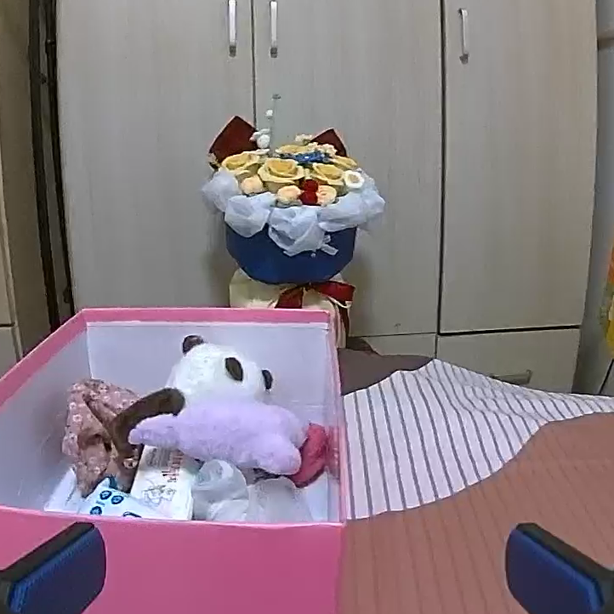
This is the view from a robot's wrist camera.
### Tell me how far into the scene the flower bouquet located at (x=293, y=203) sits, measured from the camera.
Roughly 34 inches from the viewpoint.

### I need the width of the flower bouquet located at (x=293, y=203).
My estimate is 10 inches.

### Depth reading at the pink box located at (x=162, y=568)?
9 inches, roughly.

